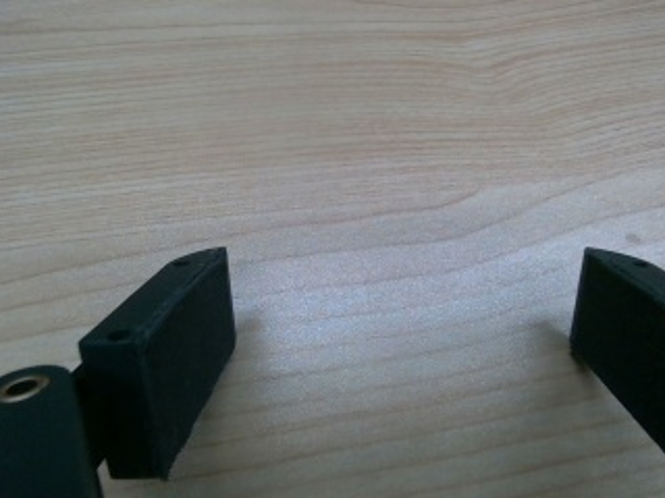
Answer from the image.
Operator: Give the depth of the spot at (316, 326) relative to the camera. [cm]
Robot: About 11.0cm.
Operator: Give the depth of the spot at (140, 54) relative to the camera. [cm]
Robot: About 15.6cm.
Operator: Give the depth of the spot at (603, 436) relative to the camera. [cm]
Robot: About 9.5cm.
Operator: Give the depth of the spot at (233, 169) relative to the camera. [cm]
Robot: About 13.2cm.
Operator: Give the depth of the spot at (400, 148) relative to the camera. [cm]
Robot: About 13.3cm.
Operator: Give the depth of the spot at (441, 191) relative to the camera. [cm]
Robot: About 12.6cm.
